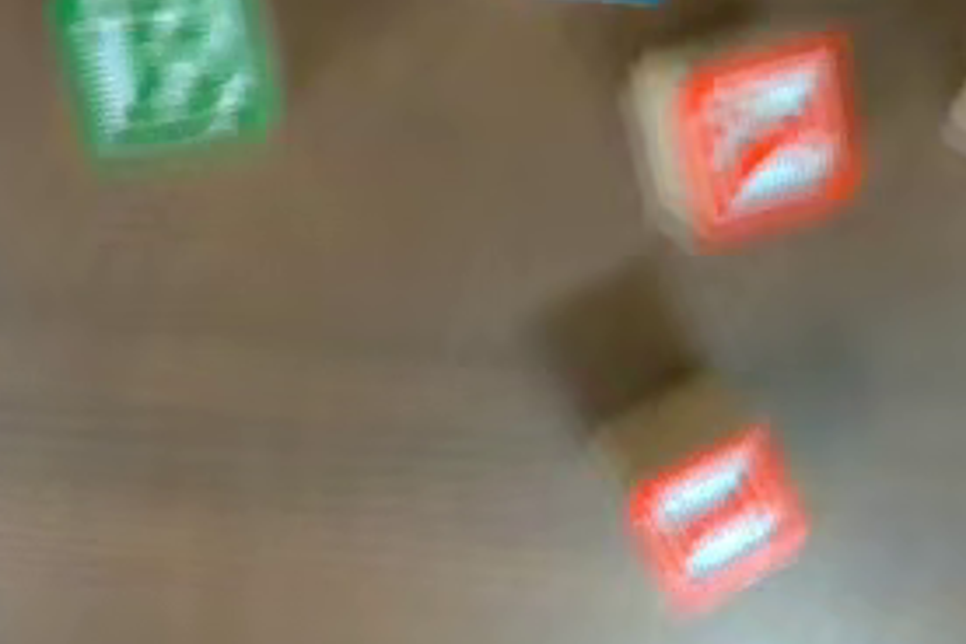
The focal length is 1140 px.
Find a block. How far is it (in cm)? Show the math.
Position in the image: (743, 99)
Edge pixels: (730, 39), (771, 231)
Apparent span = sqrt((771 - 730)**2 + (231 - 39)**2) = 196 px
Actual span ~ 3.5 cm
Distance from the camera = focal length * actual span / apparent span = 1140 * 3.5 / 196 = 20.4 cm
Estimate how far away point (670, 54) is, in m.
0.22
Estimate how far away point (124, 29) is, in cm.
17.9
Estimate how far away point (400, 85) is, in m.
0.22
